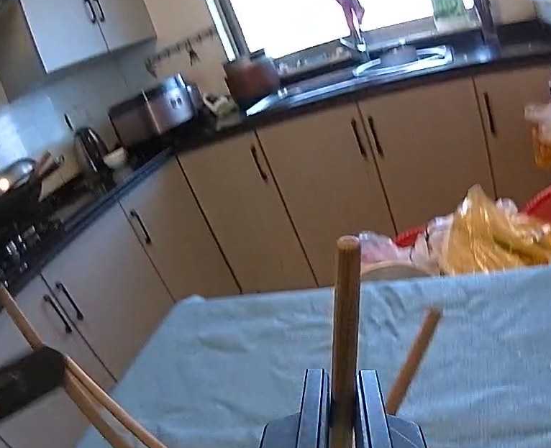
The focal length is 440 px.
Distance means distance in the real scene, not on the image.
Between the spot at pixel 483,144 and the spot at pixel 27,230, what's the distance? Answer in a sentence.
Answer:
Measured in 3D, the distance from the spot at pixel 483,144 to the spot at pixel 27,230 is 146.6 cm.
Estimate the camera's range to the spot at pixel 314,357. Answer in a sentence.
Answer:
The photo places the spot at pixel 314,357 at a depth of 43.7 cm.
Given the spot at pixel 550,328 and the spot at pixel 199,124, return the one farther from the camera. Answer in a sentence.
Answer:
Comparing the spot at pixel 199,124 and the spot at pixel 550,328, the more distant object is the spot at pixel 199,124.
